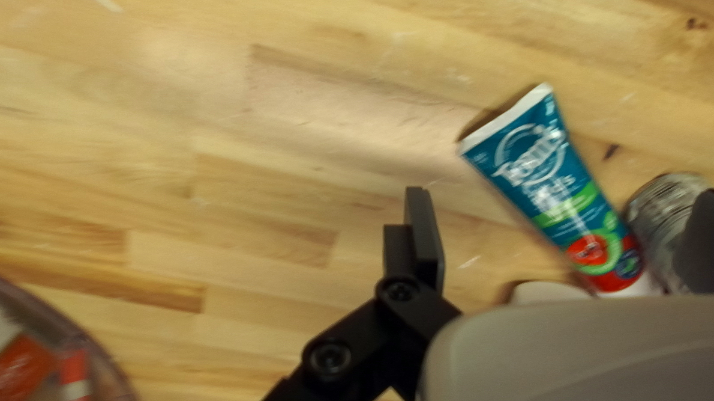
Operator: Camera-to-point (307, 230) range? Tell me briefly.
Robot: 11.9 inches from the camera.
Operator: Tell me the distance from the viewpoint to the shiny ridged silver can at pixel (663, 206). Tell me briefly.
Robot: 10.2 inches, roughly.
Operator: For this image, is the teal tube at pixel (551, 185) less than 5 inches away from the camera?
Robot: No.
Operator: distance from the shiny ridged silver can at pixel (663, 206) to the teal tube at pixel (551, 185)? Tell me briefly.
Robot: Close to 2.8 inches.
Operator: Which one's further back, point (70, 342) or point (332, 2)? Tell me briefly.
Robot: The more distant is point (70, 342).
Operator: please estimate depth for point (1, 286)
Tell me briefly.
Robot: About 12.8 inches.
